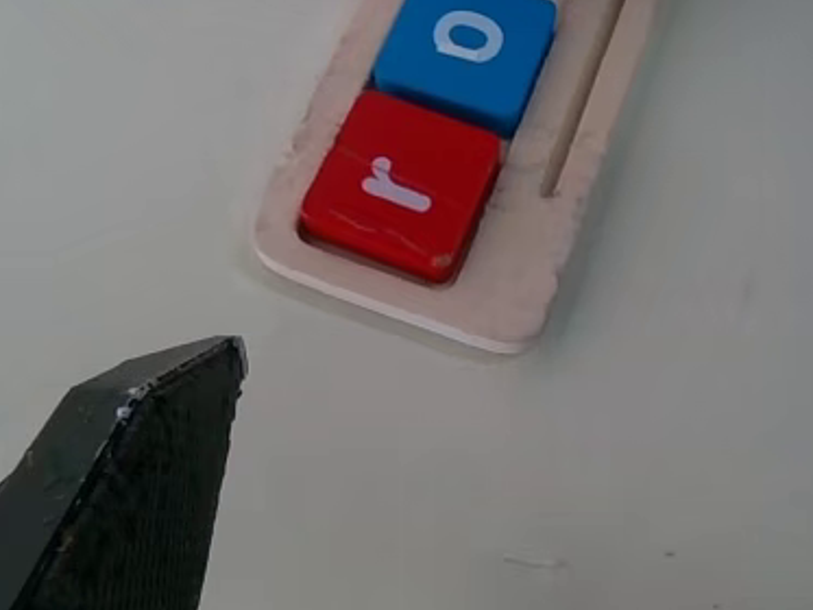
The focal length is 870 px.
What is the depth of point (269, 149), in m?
0.175
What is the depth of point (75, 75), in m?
0.179
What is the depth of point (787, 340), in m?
0.166
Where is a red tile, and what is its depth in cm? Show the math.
Position in the image: (397, 197)
Opposite edges: (327, 157), (478, 214)
Span in the image = √((478 − 327)² + (214 − 157)²) = 161 px
True span ≈ 3.1 cm
Depth = focal length × true span ÷ span in the image = 870 × 3.1 ÷ 161 = 16.8 cm
